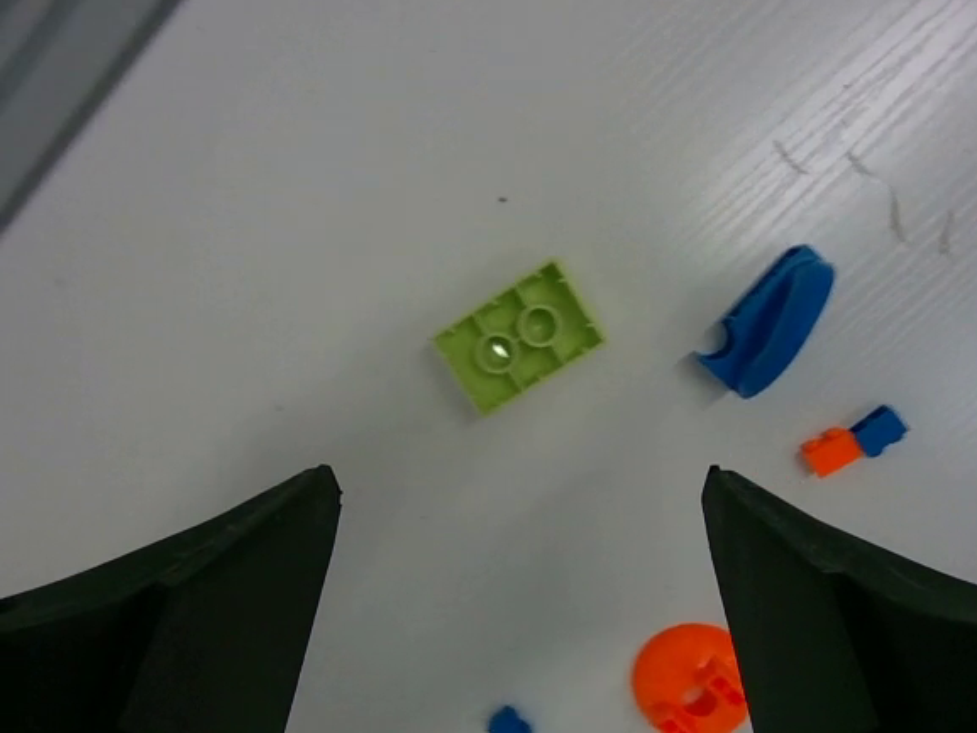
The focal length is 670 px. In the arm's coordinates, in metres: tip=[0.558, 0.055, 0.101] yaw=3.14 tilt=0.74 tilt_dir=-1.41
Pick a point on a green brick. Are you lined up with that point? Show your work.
Green brick: pixel (535, 327)
Spot straight below the gripper: (563, 424)
Error right in the image ≈ -0.007 m
Error up in the image ≈ 0.034 m
Image right, in the arm's axes = (cos(yaw), sin(yaw)) = (cos(3.14), sin(3.14)) = (-1.000, 0.002)
Image up, in the arm's axes = (-sin(yaw), cos(yaw)) = (-0.002, -1.000)
Move = error right × image right + error up × image up = -0.007 × (-1.000, 0.002) + 0.034 × (-0.002, -1.000) = (0.007, -0.034) m
Goal = tip + move = (0.558, 0.055) + (0.007, -0.034) = (0.565, 0.021) m
Distance to move = √(0.007² + (-0.034)²) = 0.035 m
Lined up (within 0.02 m)? 0.035 ≥ 0.02, so no
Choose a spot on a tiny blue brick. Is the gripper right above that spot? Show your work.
Tiny blue brick: pixel (510, 730)
Spot straight below the gripper: (563, 424)
Error right in the image ≈ -0.021 m
Error up in the image ≈ -0.118 m
Image right, in the arm's axes = (cos(yaw), sin(yaw)) = (cos(3.14), sin(3.14)) = (-1.000, 0.002)
Image up, in the arm's axes = (-sin(yaw), cos(yaw)) = (-0.002, -1.000)
Move = error right × image right + error up × image up = -0.021 × (-1.000, 0.002) + (-0.118) × (-0.002, -1.000) = (0.021, 0.118) m
Goal = tip + move = (0.558, 0.055) + (0.021, 0.118) = (0.579, 0.173) m
Distance to move = √(0.021² + 0.118²) = 0.120 m
Lined up (within 0.02 m)? 0.120 ≥ 0.02, so no
